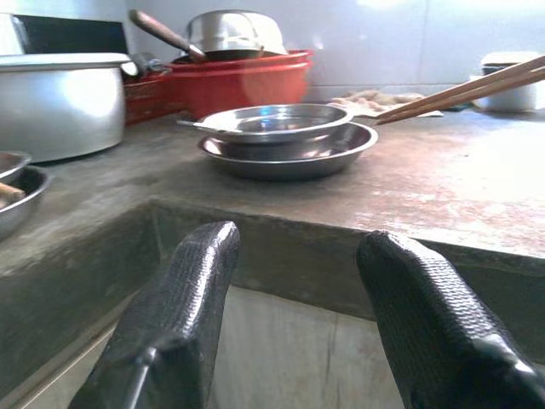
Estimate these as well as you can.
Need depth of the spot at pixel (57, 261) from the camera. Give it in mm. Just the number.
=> 238
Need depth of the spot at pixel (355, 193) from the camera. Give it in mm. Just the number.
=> 287
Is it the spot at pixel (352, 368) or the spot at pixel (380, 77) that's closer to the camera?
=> spot at pixel (352, 368)
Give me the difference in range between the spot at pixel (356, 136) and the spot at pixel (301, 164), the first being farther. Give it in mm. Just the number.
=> 81
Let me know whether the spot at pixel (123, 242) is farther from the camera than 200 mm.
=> Yep
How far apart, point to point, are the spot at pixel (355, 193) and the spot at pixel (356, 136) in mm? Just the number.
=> 109
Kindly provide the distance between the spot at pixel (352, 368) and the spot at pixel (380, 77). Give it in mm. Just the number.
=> 599
